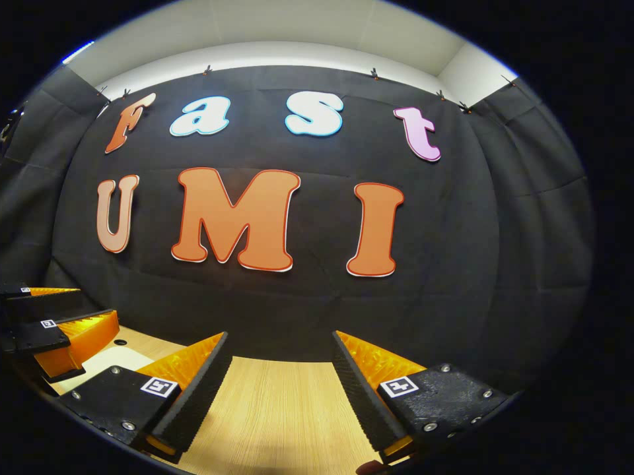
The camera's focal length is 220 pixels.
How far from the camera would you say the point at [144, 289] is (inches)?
Close to 19.5 inches.
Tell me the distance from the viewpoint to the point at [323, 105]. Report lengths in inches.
Close to 22.9 inches.
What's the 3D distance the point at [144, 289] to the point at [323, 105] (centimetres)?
Straight line: 91.5 centimetres.
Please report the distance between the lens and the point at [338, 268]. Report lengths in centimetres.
Estimated at 58.2 centimetres.
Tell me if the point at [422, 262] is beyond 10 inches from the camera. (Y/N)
Y
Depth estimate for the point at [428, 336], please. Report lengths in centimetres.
64.0 centimetres, roughly.
